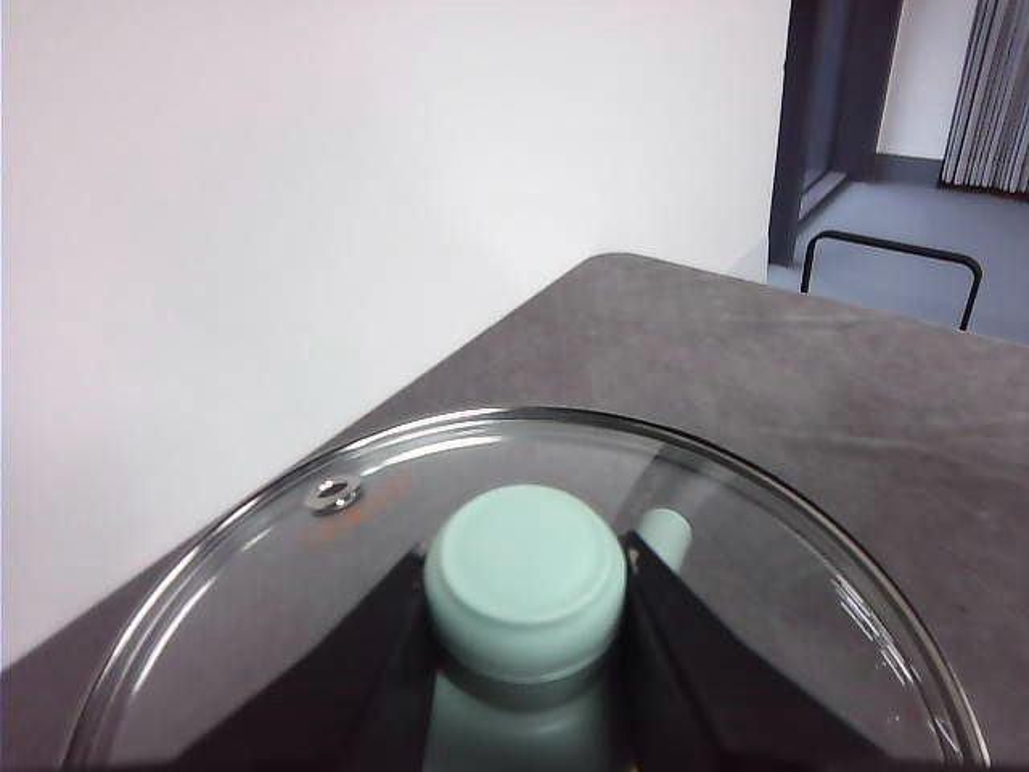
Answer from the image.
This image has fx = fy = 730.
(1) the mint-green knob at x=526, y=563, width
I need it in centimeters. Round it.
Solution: 3 centimeters
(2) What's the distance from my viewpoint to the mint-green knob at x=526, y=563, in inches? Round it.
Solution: 4 inches
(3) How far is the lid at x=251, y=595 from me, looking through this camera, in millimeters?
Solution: 155 millimeters
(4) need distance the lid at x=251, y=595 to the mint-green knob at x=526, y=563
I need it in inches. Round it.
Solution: 3 inches
